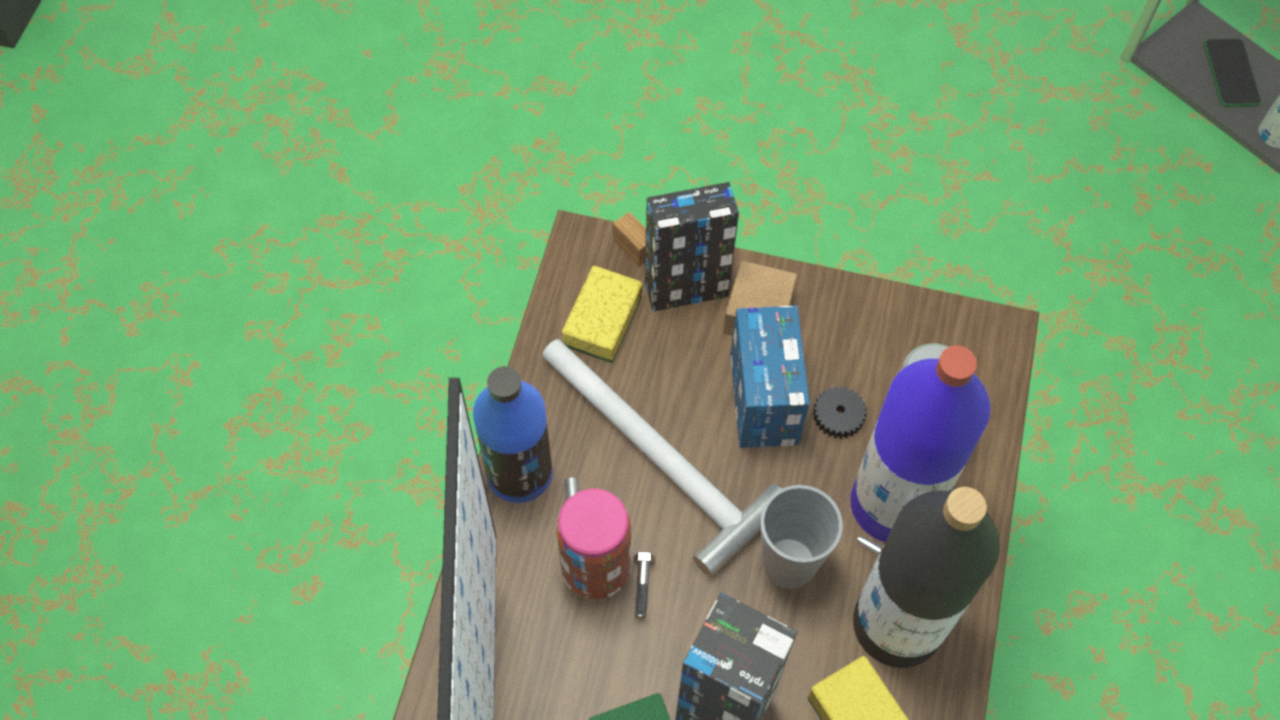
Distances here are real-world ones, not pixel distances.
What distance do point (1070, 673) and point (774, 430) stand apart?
34.00 inches

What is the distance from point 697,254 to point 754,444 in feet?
0.663

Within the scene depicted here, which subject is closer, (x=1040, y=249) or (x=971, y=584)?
(x=971, y=584)

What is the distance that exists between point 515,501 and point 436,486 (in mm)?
755

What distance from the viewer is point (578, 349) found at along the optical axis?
149.9cm

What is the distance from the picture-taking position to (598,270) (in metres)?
1.511

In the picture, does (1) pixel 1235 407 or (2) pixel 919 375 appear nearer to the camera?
(2) pixel 919 375

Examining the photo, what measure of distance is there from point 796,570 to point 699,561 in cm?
10.8

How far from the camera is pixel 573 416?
4.821ft

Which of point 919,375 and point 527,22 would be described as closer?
point 919,375

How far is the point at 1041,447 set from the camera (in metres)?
2.191

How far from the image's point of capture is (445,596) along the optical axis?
93.8 cm

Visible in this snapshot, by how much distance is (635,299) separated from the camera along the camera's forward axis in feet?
4.921

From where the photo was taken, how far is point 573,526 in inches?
50.23

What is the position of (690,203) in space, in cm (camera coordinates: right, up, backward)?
(5.0, 15.4, -139.3)

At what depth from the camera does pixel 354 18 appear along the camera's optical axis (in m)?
2.568

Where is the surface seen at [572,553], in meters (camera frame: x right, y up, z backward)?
(-0.061, -0.175, -1.283)
